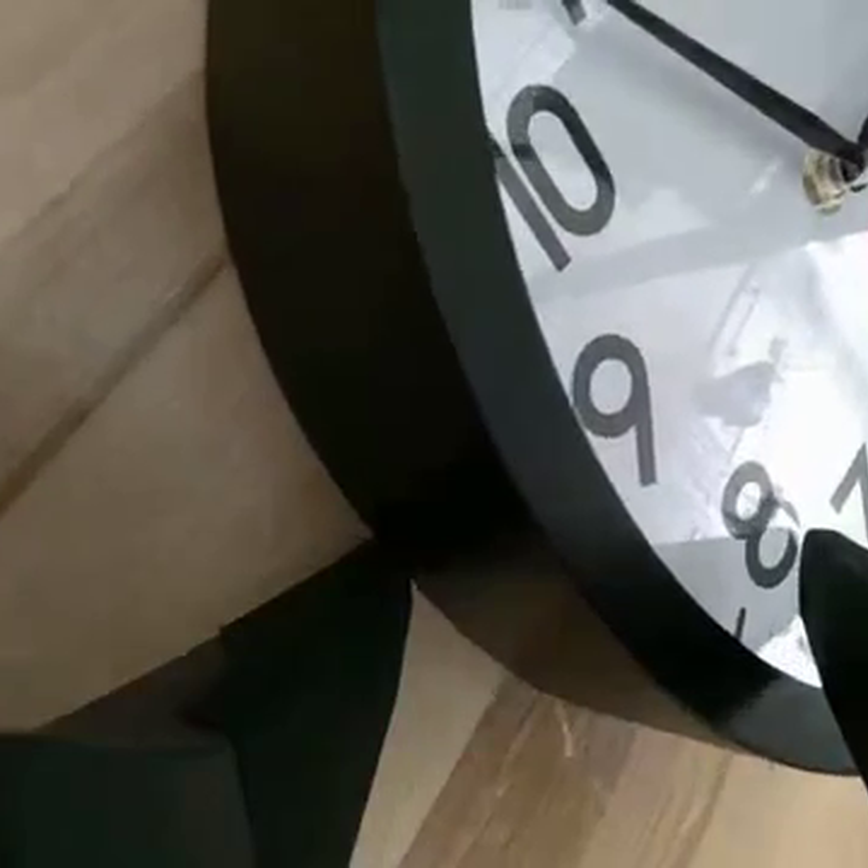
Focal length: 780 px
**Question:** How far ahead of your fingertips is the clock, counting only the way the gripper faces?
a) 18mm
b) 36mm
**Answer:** b) 36mm

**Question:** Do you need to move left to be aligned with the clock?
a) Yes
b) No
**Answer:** b) No

